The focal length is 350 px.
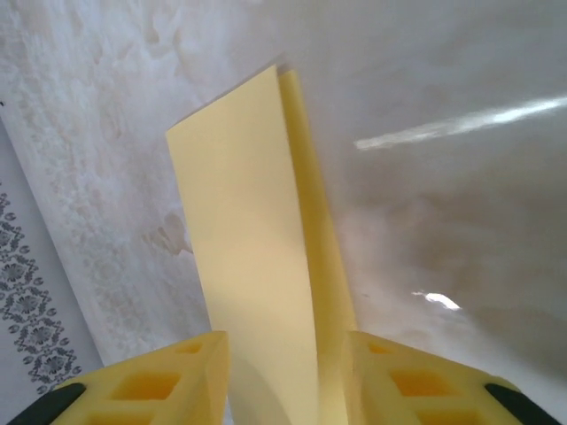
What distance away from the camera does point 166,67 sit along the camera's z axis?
0.518ft

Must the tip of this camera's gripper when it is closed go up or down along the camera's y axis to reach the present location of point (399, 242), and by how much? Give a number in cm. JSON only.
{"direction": "up", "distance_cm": 2.8}

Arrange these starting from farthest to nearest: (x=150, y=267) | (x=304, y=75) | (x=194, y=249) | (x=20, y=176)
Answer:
(x=20, y=176) > (x=150, y=267) > (x=194, y=249) > (x=304, y=75)

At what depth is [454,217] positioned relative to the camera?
0.087 meters

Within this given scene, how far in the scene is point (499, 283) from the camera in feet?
0.279

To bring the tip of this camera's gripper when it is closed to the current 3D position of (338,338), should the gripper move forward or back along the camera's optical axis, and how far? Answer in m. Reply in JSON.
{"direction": "forward", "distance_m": 0.039}

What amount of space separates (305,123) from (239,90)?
3.2cm

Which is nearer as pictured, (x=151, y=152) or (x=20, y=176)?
(x=151, y=152)

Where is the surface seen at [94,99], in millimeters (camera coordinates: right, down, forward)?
(-129, -80, 235)

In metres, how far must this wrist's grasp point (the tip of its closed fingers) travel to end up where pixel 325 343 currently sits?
0.051

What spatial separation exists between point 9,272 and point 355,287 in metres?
0.651

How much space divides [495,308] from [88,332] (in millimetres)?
702

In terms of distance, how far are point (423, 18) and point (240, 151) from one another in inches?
3.13

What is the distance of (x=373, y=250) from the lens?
10.9 centimetres

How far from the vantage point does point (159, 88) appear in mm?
168

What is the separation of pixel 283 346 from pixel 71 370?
62.5cm

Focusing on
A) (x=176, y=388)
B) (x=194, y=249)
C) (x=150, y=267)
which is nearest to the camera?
(x=176, y=388)

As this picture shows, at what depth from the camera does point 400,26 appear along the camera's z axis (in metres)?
0.082

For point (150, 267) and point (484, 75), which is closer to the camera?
point (484, 75)

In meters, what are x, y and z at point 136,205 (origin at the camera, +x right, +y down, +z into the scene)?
(-0.103, -0.007, 0.242)

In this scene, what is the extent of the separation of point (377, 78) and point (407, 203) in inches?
1.34

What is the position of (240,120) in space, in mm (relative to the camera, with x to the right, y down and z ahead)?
(-16, -36, 132)

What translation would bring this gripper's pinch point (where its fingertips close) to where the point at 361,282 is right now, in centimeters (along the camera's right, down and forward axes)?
(2.5, -1.3, 2.4)

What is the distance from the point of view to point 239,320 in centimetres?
18.2

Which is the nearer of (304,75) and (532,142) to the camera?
(532,142)

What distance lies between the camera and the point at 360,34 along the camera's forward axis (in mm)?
89

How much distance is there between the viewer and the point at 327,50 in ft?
0.320
